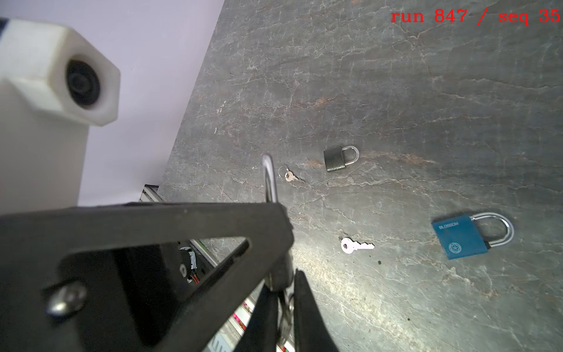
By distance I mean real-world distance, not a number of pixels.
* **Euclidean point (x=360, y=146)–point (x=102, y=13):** 60 cm
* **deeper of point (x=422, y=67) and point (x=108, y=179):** point (x=108, y=179)
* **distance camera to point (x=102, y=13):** 43 cm
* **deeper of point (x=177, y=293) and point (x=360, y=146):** point (x=360, y=146)
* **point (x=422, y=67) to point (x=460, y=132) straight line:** 10 cm
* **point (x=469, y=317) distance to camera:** 20 cm
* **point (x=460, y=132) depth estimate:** 23 cm
